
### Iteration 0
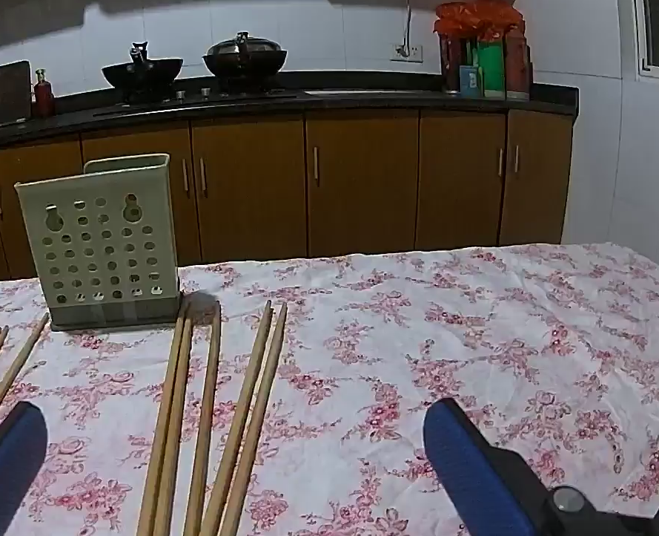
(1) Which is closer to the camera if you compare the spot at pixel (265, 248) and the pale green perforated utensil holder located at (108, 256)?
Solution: pale green perforated utensil holder located at (108, 256)
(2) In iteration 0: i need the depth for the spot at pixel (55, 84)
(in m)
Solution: 1.70

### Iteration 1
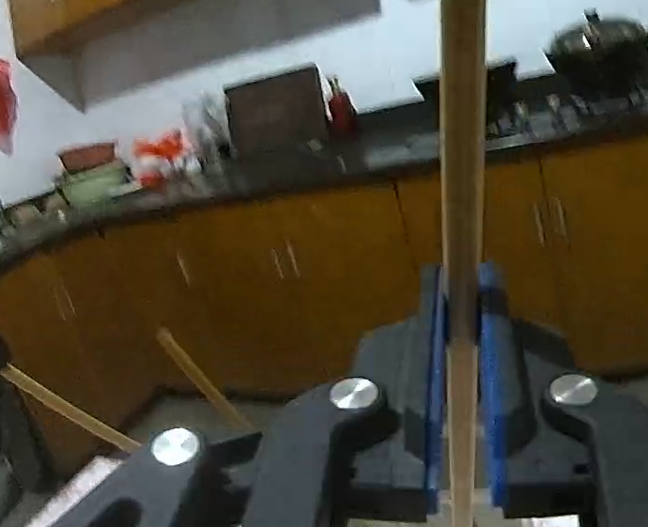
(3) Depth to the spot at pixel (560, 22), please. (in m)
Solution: 1.67
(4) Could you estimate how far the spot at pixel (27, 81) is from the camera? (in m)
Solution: 2.36
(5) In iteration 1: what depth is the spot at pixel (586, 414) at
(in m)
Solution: 0.07

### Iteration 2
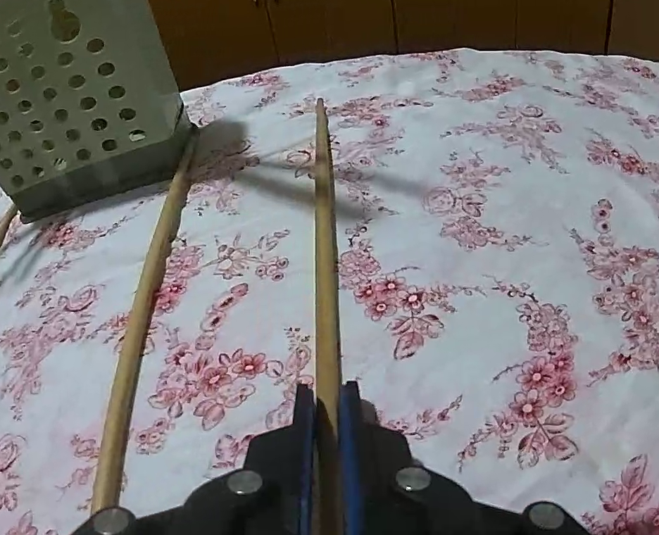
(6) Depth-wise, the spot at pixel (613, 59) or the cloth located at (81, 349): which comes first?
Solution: cloth located at (81, 349)
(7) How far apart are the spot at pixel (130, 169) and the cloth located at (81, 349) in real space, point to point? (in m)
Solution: 0.12
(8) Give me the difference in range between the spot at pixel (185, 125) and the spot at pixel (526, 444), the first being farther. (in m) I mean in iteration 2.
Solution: 0.13
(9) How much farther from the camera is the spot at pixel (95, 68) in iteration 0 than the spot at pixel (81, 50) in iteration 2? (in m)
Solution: 1.56
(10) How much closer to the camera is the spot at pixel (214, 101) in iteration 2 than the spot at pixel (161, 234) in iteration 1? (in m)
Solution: 1.63
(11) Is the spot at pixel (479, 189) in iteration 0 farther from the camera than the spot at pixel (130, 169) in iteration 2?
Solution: yes
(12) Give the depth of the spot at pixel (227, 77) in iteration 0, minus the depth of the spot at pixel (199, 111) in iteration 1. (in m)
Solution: -0.62
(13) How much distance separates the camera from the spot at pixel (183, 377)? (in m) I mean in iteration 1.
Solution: 2.18
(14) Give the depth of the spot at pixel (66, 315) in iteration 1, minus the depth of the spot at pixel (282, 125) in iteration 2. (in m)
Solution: 1.62
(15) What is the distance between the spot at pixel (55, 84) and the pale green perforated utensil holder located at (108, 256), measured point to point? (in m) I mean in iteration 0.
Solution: 1.90
